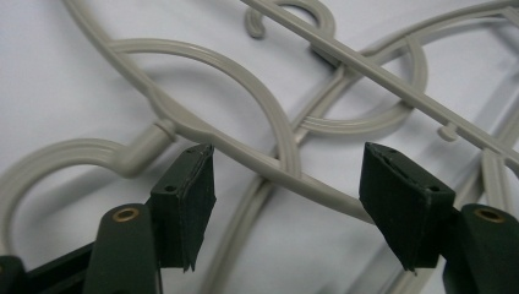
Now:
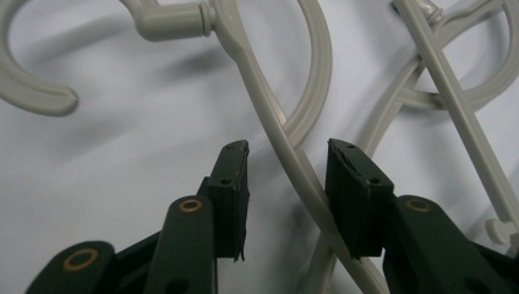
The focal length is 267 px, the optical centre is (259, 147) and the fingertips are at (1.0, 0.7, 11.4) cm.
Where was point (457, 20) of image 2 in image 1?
[367, 57]
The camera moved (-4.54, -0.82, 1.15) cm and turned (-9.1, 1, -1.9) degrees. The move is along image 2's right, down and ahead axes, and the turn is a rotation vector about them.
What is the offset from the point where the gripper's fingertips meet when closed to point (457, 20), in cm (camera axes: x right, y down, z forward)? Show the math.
In image 1: (367, 57)
Lens distortion: small
With the camera's turn undone = (367, 57) rotated by (9.1, -1, 1.9) degrees = (373, 11)
Parallax in x = 373 - 457 = -84 px
Pixels from centre = 373 - 259 = 114 px
Depth = (focal length * move right - pixels from centre * move ahead) / parallax = (267 * (-4.54) - 114 * 1.15) / (-84) = (-1212.18 - 131.1) / (-84) = -1343.28 / (-84) = 16.0 cm
Right of the camera ≈ 12.0 cm
Down from the camera ≈ -7.7 cm
Offset = (right, down, depth) - fingertips = (12.0, -7.7, 16.0) - (1.0, 0.7, 11.4) = (11.0, -8.4, 4.6) cm
Between the fingers? no
